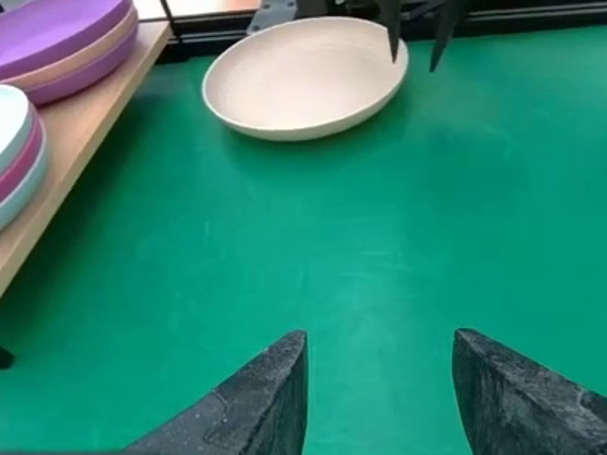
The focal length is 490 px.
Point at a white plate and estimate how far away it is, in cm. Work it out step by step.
Pixel: (306, 76)
Edges: (205, 99), (407, 59)
Apparent size = √((407 - 205)² + (99 - 59)²) = 206 px
Real size ≈ 19.4 cm
Distance from the camera = focal length × real size / apparent size = 490 × 19.4 / 206 = 46.1 cm
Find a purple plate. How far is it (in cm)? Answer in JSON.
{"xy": [46, 29], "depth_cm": 43.6}
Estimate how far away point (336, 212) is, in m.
0.375
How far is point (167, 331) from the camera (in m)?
0.329
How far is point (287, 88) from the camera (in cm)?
47.3
